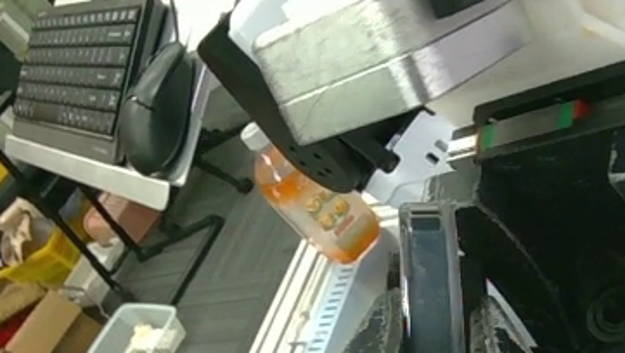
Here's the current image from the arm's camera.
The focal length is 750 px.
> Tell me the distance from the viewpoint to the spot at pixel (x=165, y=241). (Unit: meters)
Around 3.136m.
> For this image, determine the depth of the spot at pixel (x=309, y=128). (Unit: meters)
Approximately 0.149m.
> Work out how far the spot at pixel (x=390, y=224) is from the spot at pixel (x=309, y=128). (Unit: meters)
About 0.786m, straight-line.
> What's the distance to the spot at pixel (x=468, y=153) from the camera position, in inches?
Maybe 7.4in.
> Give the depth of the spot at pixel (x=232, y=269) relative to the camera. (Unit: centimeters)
Looks like 266.7cm.
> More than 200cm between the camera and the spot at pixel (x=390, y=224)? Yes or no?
no
